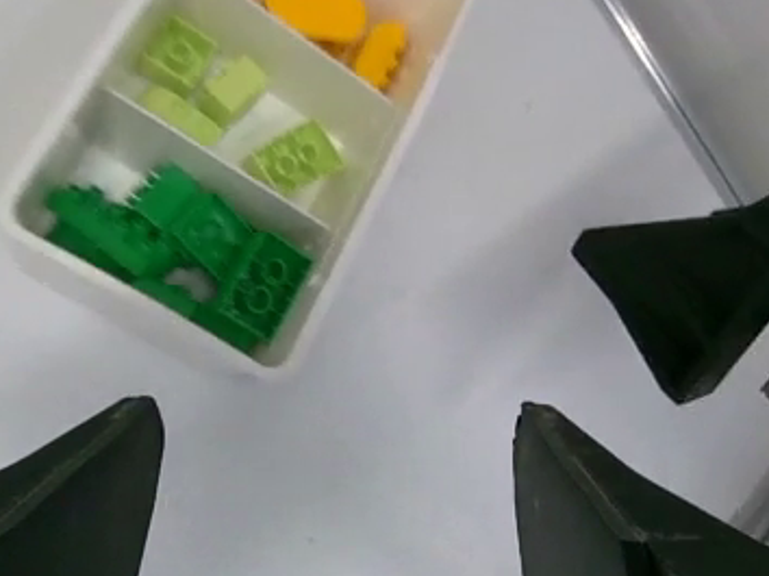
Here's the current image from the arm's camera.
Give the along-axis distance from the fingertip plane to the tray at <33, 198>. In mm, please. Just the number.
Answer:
197
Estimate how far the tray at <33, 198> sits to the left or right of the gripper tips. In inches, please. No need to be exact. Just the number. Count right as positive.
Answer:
-5
